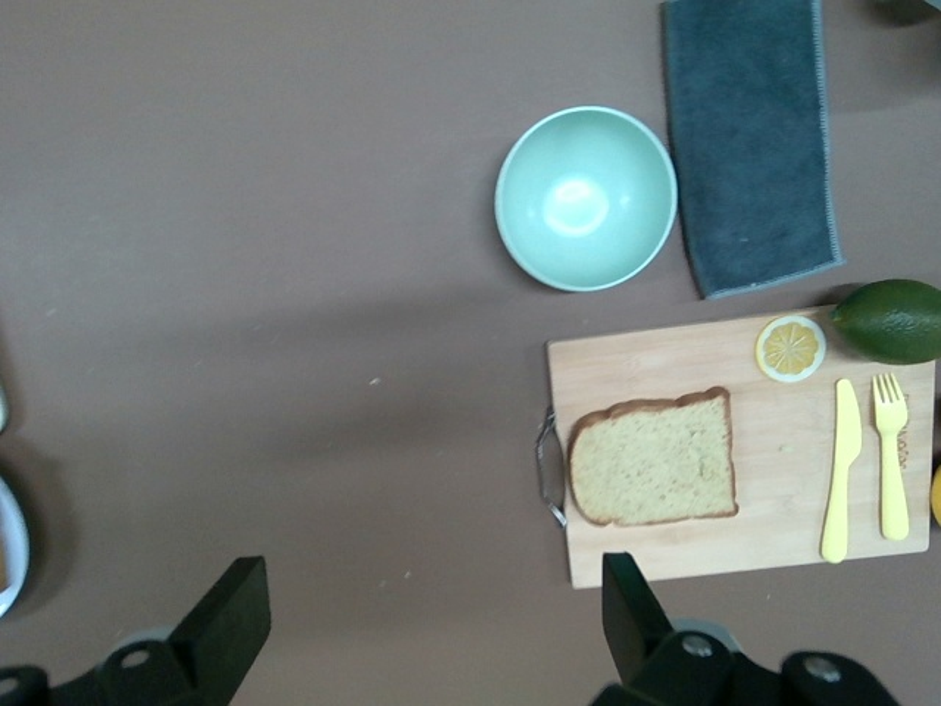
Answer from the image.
open gripper how much for the lemon slice at pixel x=791, y=341 in centimeters? -> 5.9 cm.
Tell me the distance from the viewpoint to the lemon slice at pixel x=791, y=341. In centimeters, please. -> 48.1 cm.
Tell me how far into the scene the wooden cutting board sits, measured from the camera. In centimeters, please. -> 50.0 cm.
